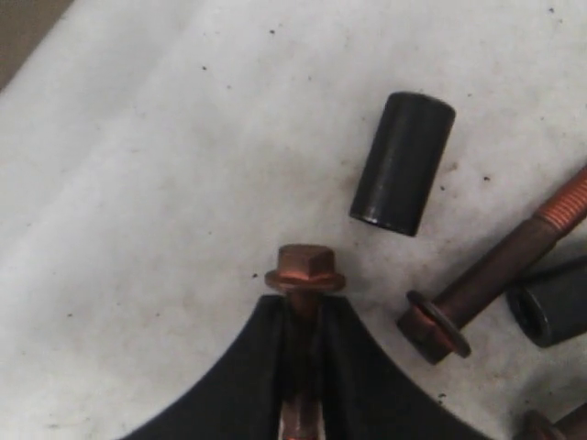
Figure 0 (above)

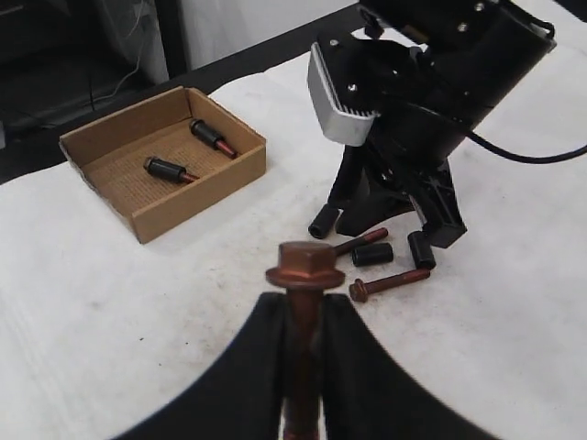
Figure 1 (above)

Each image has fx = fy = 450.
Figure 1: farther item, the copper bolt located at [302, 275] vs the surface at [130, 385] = surface at [130, 385]
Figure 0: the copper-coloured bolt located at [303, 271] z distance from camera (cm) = 11.6
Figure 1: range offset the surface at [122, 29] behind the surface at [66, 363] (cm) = 140.0
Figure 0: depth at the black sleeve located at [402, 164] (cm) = 12.4
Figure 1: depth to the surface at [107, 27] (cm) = 183.2
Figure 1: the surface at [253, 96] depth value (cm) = 59.6
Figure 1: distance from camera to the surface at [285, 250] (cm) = 11.9
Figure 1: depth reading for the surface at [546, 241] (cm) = 42.7
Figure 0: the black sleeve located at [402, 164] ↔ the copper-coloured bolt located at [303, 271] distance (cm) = 4.0
